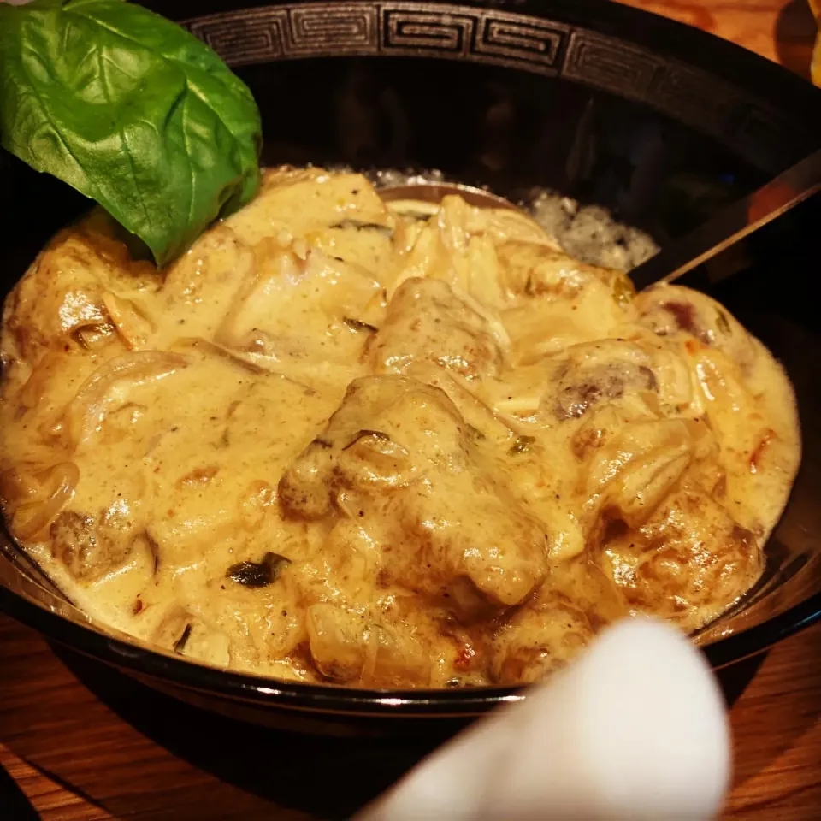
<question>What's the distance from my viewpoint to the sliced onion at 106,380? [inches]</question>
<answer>~10.9 inches</answer>
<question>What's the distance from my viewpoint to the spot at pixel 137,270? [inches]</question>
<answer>~11.9 inches</answer>
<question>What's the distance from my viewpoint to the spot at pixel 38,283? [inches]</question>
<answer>~11.6 inches</answer>
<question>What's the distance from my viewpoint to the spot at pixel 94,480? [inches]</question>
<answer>~10.5 inches</answer>
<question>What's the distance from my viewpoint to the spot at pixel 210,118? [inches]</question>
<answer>~11.7 inches</answer>
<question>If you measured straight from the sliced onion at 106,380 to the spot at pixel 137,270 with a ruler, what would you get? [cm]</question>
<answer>~3.6 centimetres</answer>
